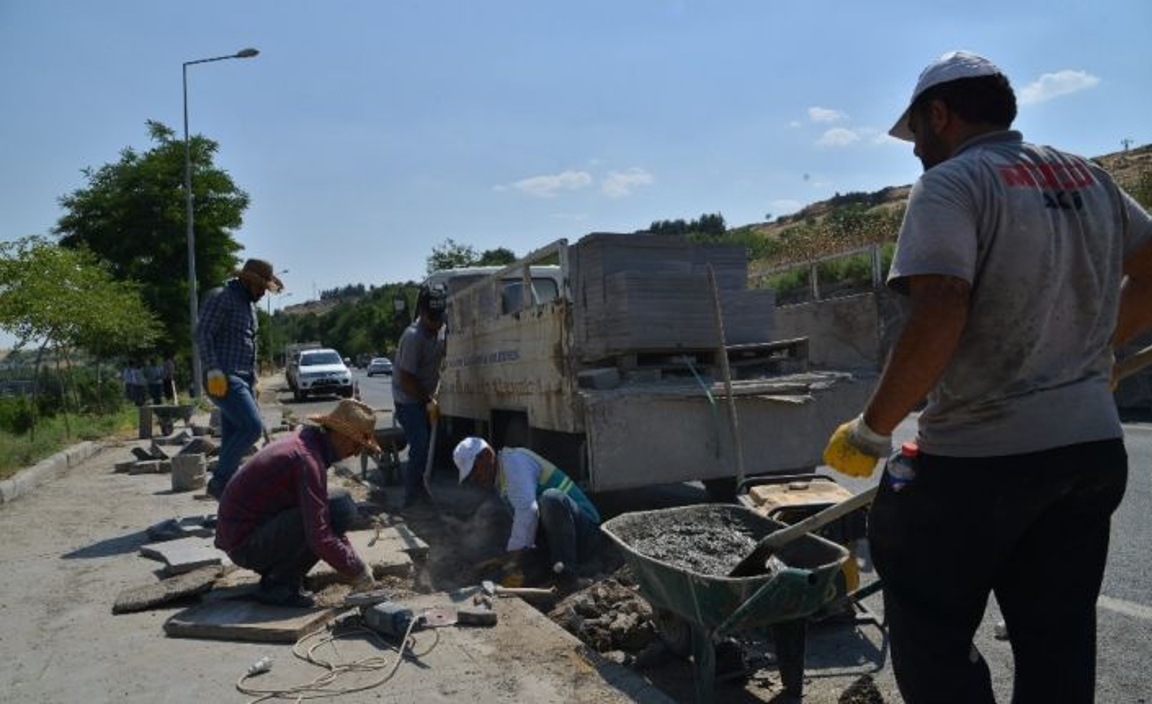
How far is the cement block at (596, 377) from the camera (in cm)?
552.7
